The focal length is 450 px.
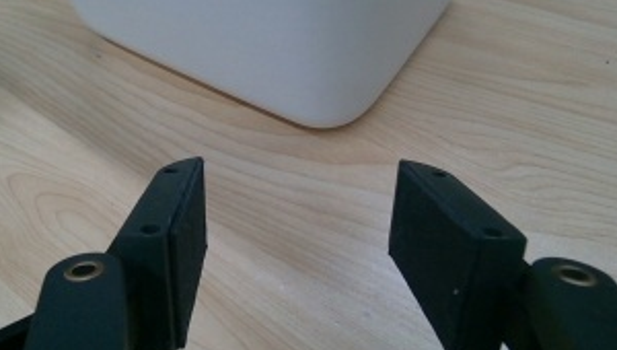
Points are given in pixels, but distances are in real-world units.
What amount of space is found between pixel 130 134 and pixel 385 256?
0.569 feet

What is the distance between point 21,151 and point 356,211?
0.723ft

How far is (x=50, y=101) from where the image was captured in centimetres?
30.0

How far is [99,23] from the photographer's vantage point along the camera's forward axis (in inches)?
11.70

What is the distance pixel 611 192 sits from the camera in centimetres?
23.2

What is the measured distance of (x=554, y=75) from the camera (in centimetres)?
27.6

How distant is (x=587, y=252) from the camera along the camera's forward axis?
0.707ft

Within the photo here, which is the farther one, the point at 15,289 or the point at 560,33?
the point at 560,33

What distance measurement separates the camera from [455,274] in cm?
8.1

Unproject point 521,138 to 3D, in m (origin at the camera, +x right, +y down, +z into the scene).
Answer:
(0.113, -0.019, 0.252)

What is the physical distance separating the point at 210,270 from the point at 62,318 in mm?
169

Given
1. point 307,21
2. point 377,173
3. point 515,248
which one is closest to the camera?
point 515,248

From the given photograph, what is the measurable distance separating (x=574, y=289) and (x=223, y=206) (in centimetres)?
19.4

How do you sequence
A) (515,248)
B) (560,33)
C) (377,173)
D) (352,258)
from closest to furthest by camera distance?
(515,248), (352,258), (377,173), (560,33)

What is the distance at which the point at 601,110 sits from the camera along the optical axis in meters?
0.260

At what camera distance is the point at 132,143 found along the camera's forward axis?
272 millimetres

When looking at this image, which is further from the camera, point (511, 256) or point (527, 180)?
point (527, 180)

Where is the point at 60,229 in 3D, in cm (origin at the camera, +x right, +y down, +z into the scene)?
(-14.1, 3.1, 24.1)

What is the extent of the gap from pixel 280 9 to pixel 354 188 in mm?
100

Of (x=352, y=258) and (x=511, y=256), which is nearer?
(x=511, y=256)

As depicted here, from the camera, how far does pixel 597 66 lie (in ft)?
0.910

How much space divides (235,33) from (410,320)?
0.519ft

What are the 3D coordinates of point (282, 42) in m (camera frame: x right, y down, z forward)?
(-0.012, -0.061, 0.206)
